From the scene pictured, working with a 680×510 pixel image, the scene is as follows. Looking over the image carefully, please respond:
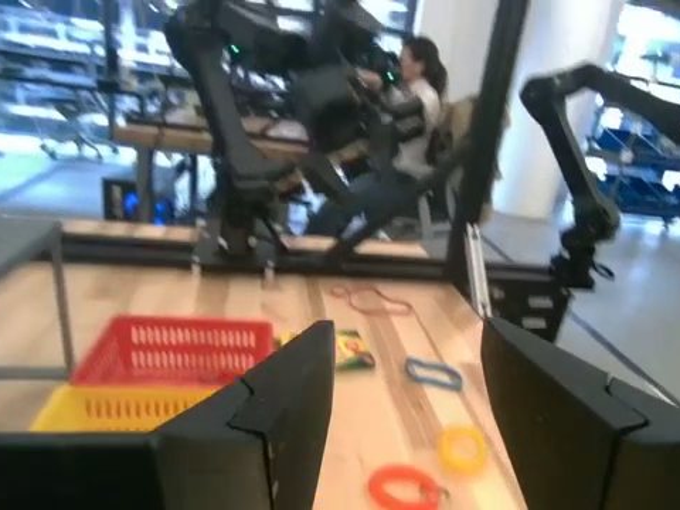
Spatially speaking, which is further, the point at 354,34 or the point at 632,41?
the point at 632,41

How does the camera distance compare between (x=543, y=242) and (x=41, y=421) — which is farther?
(x=543, y=242)

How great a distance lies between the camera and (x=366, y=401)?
465 mm

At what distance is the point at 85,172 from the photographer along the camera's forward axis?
407.4 cm

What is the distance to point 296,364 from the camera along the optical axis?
80 millimetres

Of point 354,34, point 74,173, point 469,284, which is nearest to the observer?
point 354,34

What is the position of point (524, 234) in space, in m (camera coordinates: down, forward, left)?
(-0.173, 3.768, -1.562)

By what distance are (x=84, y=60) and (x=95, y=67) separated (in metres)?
0.091

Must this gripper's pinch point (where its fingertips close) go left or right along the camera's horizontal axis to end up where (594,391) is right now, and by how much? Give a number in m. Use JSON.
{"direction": "right", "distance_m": 0.021}

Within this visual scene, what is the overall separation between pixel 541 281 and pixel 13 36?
435.3 cm

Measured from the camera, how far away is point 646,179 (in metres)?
3.935

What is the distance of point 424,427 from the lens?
0.436 metres

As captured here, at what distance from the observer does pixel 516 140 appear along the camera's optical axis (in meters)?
3.709

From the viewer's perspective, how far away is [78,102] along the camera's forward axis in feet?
12.576

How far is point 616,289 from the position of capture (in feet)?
10.400

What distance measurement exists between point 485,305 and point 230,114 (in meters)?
0.473

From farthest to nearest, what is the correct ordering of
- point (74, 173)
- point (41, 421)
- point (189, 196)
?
point (74, 173), point (189, 196), point (41, 421)

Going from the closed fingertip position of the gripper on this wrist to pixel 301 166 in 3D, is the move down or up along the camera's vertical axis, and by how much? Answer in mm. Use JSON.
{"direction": "up", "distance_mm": 111}

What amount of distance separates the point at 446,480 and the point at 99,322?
422 millimetres

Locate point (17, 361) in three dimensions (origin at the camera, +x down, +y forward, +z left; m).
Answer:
(0.105, 0.466, 0.313)

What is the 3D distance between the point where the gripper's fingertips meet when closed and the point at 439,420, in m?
0.379

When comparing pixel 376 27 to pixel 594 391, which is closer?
pixel 594 391

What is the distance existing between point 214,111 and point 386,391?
0.462 m

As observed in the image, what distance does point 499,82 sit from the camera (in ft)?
2.158

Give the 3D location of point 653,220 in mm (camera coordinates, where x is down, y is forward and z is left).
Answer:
(-333, 4153, -2999)

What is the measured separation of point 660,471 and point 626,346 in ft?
9.312

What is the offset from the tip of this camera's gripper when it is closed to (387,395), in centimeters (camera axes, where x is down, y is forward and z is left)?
(12.8, 36.9, -3.2)
